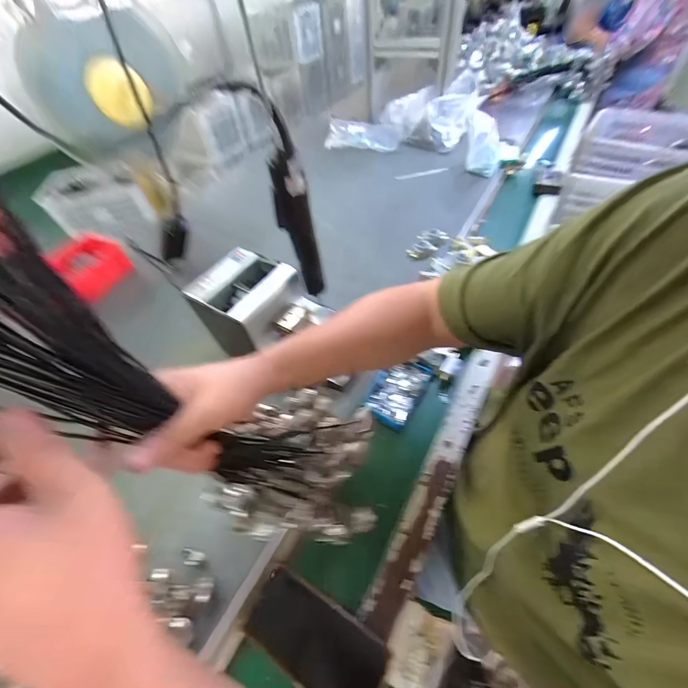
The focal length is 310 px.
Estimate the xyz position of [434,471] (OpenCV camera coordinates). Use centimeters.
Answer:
(12.8, 18.0, 44.0)

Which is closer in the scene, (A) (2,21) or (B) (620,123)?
(A) (2,21)

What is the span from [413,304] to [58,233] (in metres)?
2.073

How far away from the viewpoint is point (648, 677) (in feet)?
0.493

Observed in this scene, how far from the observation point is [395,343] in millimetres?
347

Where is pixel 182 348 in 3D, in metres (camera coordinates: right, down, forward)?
(-0.419, 0.011, 0.810)

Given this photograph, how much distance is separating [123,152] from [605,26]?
2420mm

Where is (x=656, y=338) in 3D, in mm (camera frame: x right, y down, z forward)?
(188, -3, 187)

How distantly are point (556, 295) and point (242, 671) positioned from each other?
1.682 feet

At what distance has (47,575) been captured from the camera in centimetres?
13.5

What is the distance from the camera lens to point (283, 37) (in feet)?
5.480

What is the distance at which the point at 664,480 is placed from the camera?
17.2 cm

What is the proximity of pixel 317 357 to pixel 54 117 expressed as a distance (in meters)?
1.004

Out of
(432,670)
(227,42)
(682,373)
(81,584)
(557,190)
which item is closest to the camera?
(81,584)

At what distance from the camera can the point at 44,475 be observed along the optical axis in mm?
151

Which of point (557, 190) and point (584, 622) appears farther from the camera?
point (557, 190)

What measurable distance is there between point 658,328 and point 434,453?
323 mm

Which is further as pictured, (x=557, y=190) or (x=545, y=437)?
(x=557, y=190)

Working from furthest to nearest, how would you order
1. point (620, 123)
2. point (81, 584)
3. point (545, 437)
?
point (620, 123) > point (545, 437) > point (81, 584)

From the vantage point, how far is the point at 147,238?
1.720 metres

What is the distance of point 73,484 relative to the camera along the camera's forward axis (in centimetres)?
15.6

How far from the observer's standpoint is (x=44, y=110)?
2.471 feet

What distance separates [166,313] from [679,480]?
892mm
